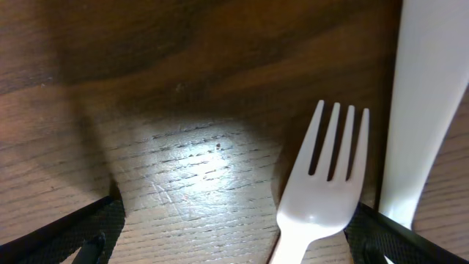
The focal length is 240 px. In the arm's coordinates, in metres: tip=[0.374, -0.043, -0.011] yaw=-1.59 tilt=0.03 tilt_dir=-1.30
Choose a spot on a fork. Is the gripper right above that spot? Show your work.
Fork: at (322, 193)
Going straight down, the gripper lands at: (231, 212)
Gap right in the picture ~ 0.031 m
Gap up in the picture ~ 0.019 m
Picture right, in the arm's axes = (cos(yaw), sin(yaw)) = (cos(-1.59), sin(-1.59)) = (-0.019, -1.000)
Picture up, in the arm's axes = (-sin(yaw), cos(yaw)) = (1.000, -0.019)
Move = gap right * picture right + gap up * picture up = 0.031 * (-0.019, -1.000) + 0.019 * (1.000, -0.019) = (0.018, -0.031) m
Target = tip + move = (0.374, -0.043) + (0.018, -0.031) = (0.392, -0.074) m
Distance to move = sqrt(0.018**2 + (-0.031)**2) = 0.036 m
Lined up (within 0.02 m)? 0.036 >= 0.02, so no
